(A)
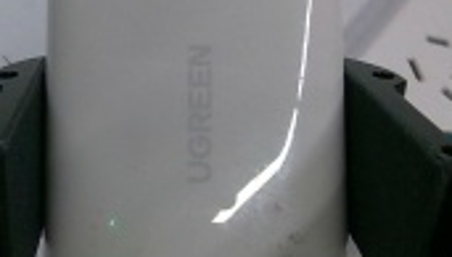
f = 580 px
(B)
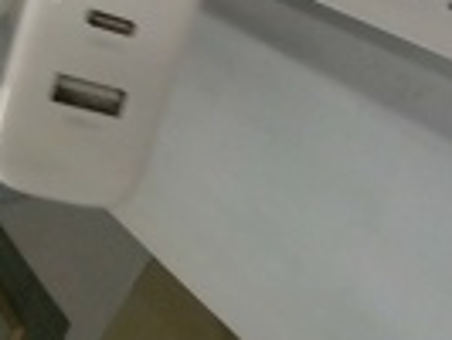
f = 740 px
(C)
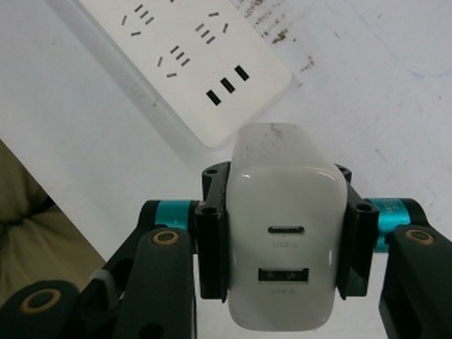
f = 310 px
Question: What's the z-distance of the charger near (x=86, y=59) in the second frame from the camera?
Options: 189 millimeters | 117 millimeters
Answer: 117 millimeters

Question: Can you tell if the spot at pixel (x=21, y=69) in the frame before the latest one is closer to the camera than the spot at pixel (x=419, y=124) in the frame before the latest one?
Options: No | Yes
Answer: Yes

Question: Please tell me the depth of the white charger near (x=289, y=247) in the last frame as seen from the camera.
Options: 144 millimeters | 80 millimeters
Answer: 80 millimeters

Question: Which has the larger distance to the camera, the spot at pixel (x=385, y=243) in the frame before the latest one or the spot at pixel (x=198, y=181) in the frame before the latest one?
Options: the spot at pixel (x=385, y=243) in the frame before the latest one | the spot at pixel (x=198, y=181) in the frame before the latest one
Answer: the spot at pixel (x=198, y=181) in the frame before the latest one

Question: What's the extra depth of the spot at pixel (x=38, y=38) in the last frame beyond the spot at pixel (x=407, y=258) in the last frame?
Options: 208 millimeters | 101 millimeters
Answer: 208 millimeters

